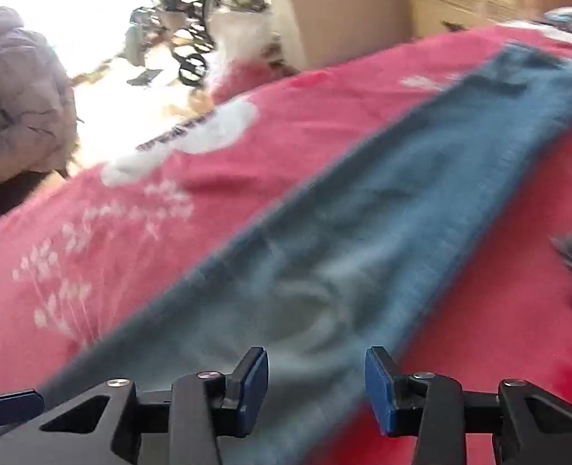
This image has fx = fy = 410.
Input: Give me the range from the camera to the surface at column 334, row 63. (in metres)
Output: 1.357
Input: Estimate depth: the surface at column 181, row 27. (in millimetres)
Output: 1638
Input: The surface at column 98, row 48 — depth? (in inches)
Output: 98.0
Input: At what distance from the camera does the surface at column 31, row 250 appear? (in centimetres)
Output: 37.9
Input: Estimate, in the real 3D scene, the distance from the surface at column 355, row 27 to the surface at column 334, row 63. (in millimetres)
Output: 151
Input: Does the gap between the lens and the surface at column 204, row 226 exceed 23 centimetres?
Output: Yes.
